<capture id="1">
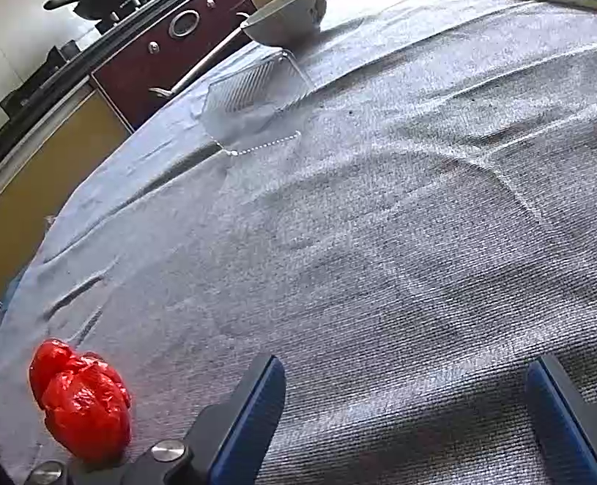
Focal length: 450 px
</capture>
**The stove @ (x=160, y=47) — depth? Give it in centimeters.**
Roughly 90.1 centimetres from the viewpoint.

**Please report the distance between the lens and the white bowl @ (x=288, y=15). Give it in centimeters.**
Its depth is about 47.0 centimetres.

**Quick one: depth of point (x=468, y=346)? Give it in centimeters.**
The depth is 13.3 centimetres.

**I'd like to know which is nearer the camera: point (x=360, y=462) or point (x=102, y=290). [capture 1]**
Point (x=360, y=462) is nearer.

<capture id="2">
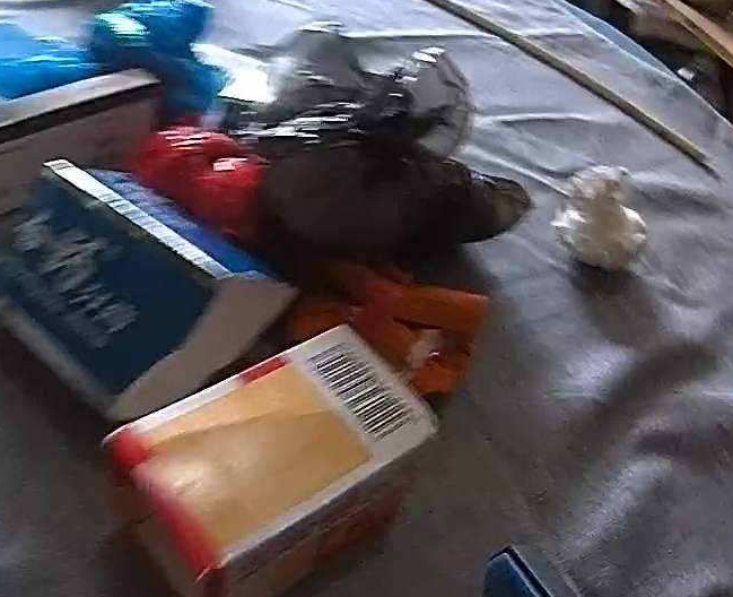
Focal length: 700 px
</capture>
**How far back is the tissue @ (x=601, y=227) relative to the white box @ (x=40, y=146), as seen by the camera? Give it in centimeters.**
It's 5.9 centimetres farther away.

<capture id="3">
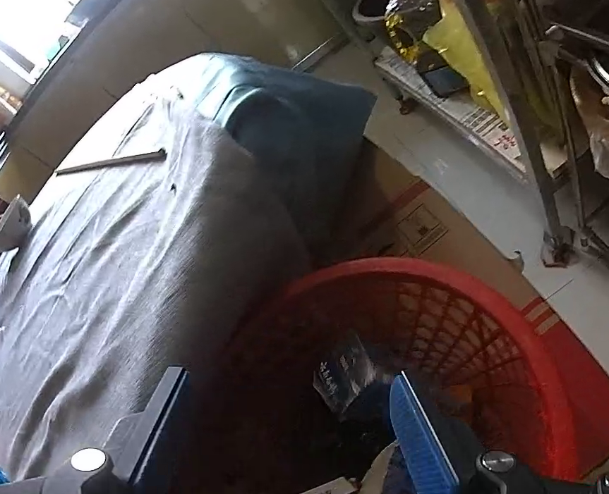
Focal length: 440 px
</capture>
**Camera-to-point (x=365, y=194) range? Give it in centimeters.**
Its depth is about 47.6 centimetres.

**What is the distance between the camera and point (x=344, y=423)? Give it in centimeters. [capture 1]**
13.9 centimetres.

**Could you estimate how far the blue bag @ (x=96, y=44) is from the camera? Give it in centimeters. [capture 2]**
It's roughly 29.9 centimetres from the lens.

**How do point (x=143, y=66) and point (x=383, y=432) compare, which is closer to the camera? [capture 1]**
Point (x=383, y=432) is nearer the lens.

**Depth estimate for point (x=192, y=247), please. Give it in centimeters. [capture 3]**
I'd estimate 25.7 centimetres.

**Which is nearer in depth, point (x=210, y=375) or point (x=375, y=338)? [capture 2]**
Point (x=210, y=375) is closest.

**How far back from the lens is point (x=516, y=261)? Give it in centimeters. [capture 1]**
I'd say 14.4 centimetres.

